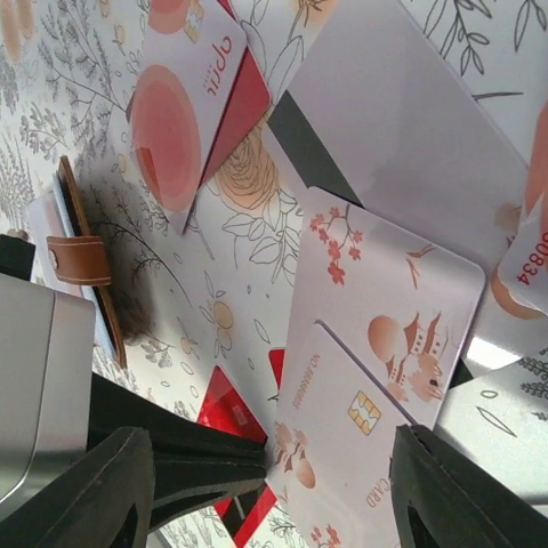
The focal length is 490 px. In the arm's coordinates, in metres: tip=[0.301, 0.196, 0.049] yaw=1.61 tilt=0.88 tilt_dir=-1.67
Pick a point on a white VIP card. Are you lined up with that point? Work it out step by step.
White VIP card: pixel (385, 285)
Going straight down, the gripper lands at: (410, 380)
Gap right in the image ≈ -0.009 m
Gap up in the image ≈ 0.022 m
Image right, in the arm's axes = (cos(yaw), sin(yaw)) = (cos(1.61), sin(1.61)) = (-0.039, 0.999)
Image up, in the arm's axes = (-sin(yaw), cos(yaw)) = (-0.999, -0.039)
Move = gap right × image right + gap up × image up = -0.009 × (-0.039, 0.999) + 0.022 × (-0.999, -0.039) = (-0.022, -0.010) m
Goal = tip + move = (0.301, 0.196) + (-0.022, -0.010) = (0.279, 0.186) m
Distance to move = √((-0.022)² + (-0.010)²) = 0.024 m
Lined up (within 0.02 m)? 0.024 ≥ 0.02, so no
